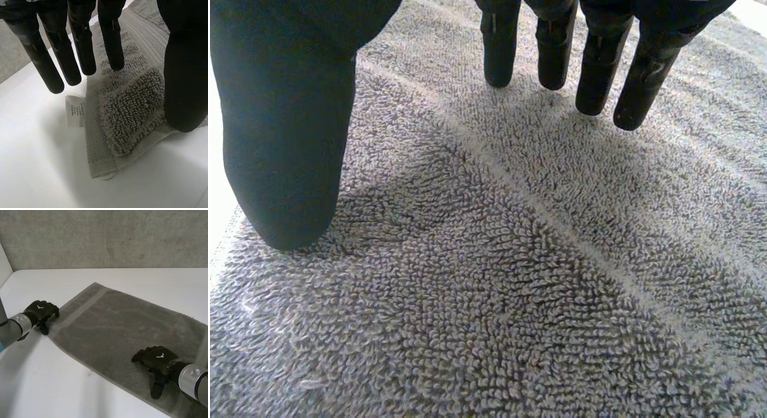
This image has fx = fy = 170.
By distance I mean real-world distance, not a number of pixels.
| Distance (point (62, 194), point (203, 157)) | 0.085 m |
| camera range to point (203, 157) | 0.080 m |
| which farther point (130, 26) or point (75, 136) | Point (130, 26) |
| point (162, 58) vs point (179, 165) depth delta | 0.075 m |
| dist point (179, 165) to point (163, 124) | 0.027 m |
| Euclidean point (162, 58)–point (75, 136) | 0.106 m |
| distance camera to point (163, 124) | 0.103 m |
